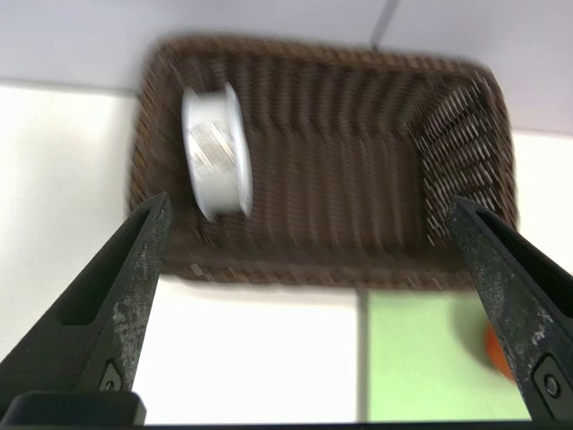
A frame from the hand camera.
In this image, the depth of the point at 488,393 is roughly 362 mm.
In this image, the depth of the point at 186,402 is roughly 341 mm.
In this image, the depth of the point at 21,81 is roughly 414 mm.
